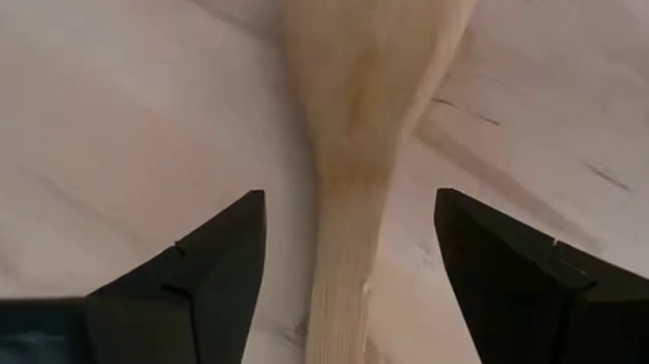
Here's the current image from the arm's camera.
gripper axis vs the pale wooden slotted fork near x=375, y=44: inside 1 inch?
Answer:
Nope
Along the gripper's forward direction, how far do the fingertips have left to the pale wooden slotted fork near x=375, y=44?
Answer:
2.0 centimeters
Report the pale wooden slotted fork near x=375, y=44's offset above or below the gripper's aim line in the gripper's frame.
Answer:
3.9 centimeters up
